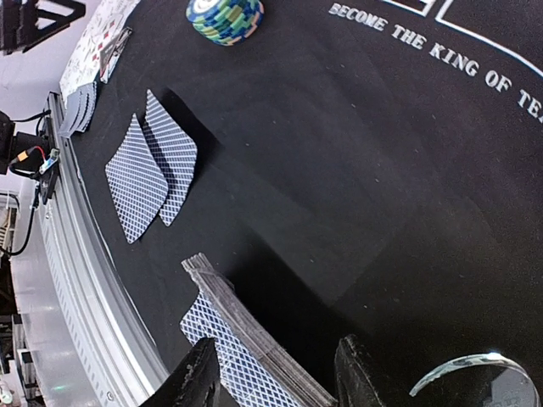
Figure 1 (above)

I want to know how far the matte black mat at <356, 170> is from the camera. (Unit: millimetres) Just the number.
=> 116
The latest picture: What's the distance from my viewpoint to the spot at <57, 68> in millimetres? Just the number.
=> 467
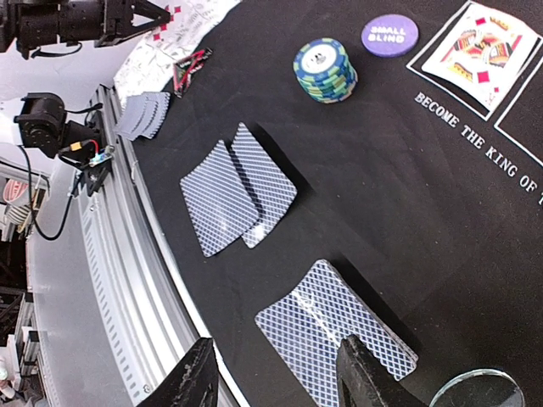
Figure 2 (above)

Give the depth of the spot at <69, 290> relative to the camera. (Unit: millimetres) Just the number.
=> 388
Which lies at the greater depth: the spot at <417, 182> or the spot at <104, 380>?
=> spot at <104, 380>
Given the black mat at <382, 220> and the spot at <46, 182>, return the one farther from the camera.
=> spot at <46, 182>
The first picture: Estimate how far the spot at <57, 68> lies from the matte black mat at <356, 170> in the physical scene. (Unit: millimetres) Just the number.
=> 681
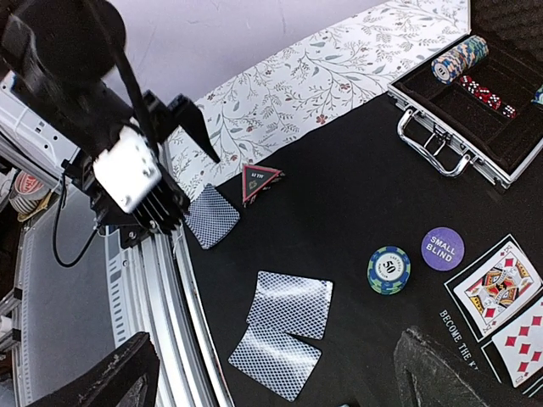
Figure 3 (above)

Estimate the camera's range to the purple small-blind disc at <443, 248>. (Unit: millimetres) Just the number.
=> 257
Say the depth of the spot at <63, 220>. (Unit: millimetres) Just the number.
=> 560
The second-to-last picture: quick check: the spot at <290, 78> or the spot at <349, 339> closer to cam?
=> spot at <349, 339>
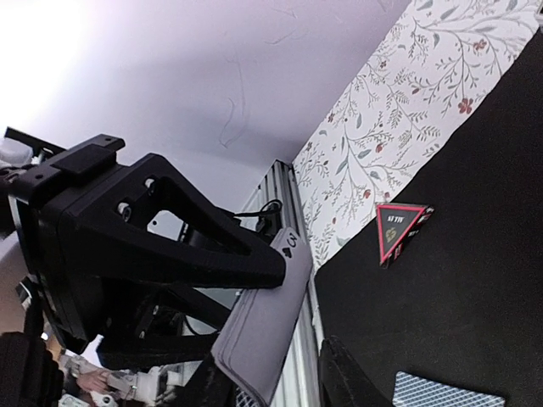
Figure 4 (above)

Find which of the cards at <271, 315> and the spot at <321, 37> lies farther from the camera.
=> spot at <321, 37>
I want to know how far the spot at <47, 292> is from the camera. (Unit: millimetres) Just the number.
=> 88
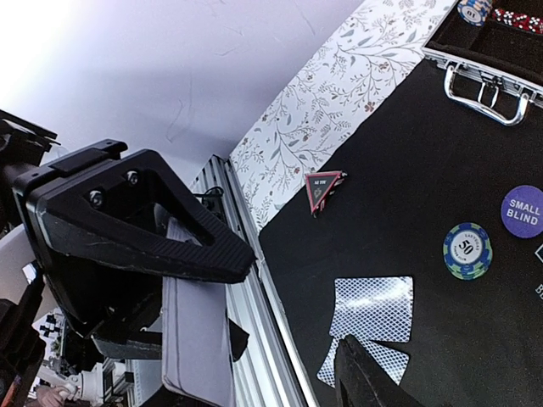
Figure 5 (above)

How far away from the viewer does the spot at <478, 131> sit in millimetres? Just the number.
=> 235
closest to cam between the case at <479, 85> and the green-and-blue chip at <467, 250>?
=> green-and-blue chip
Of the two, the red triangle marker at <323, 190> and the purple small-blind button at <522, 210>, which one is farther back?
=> red triangle marker
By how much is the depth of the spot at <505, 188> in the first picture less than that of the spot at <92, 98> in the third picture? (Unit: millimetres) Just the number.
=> 98
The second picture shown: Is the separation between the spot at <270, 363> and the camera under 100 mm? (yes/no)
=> No.
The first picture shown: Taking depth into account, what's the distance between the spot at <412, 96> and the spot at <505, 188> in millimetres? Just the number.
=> 53
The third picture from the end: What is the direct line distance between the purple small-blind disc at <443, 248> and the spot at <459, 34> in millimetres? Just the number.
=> 410
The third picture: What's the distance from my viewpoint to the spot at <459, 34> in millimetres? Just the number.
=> 387
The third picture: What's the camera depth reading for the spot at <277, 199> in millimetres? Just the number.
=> 364
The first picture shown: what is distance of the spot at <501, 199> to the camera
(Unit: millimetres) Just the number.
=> 83
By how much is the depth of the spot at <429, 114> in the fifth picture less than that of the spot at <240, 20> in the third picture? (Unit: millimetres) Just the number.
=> 229
